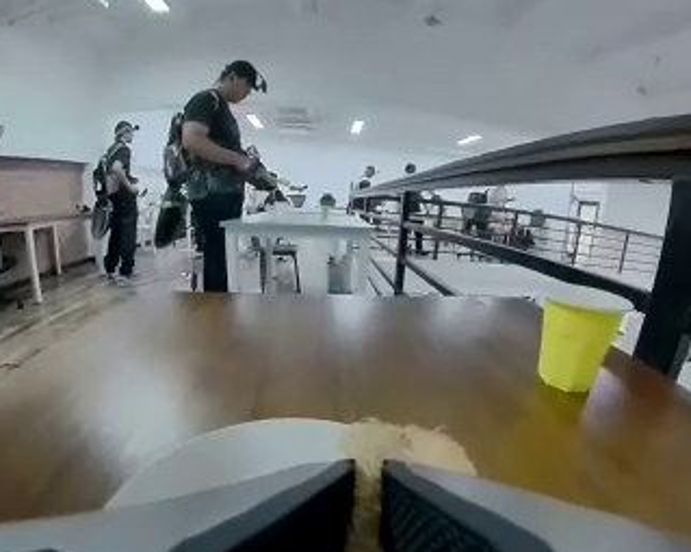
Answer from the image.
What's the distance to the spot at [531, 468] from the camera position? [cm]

15.1 centimetres.

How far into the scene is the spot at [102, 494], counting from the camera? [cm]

12.1 centimetres.

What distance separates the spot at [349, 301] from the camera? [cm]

45.3 centimetres.

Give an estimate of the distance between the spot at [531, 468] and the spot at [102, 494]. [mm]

231 millimetres.

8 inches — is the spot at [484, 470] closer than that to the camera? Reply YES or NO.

YES.

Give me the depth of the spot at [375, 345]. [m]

0.316 metres.

